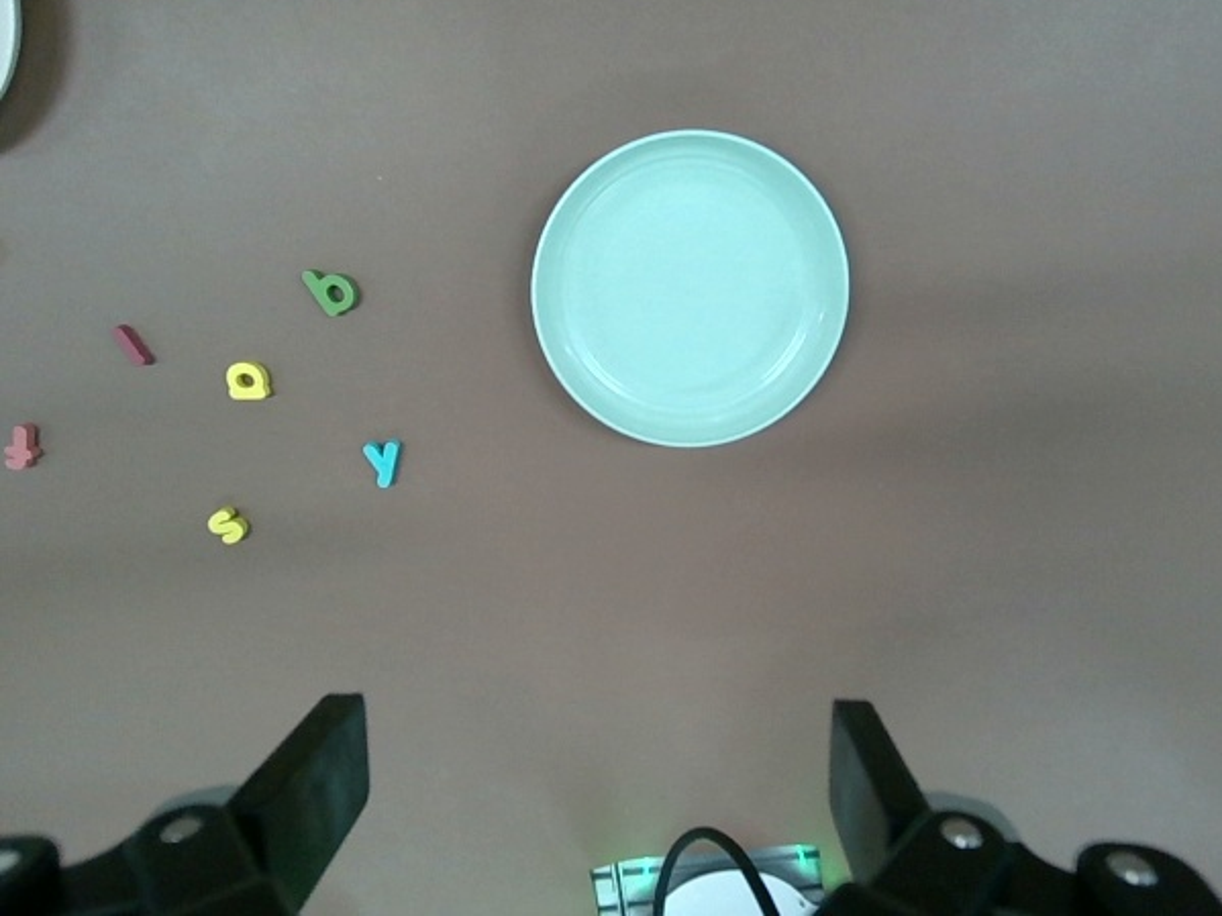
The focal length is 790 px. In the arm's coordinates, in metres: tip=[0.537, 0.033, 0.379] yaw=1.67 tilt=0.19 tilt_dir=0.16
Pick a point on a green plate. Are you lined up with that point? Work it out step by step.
Green plate: pixel (690, 286)
Spot straight below the gripper: (627, 350)
Error right in the picture ≈ 0.041 m
Error up in the picture ≈ 0.041 m
Picture right, in the arm's axes = (cos(yaw), sin(yaw)) = (cos(1.67), sin(1.67)) = (-0.099, 0.995)
Picture up, in the arm's axes = (-sin(yaw), cos(yaw)) = (-0.995, -0.099)
Move = error right × picture right + error up × picture up = 0.041 × (-0.099, 0.995) + 0.041 × (-0.995, -0.099) = (-0.045, 0.037) m
Target = tip + move = (0.537, 0.033) + (-0.045, 0.037) = (0.492, 0.070) m
Length of the move = √((-0.045)² + 0.037²) = 0.058 m
Lined up (within 0.02 m)? 0.058 ≥ 0.02, so no
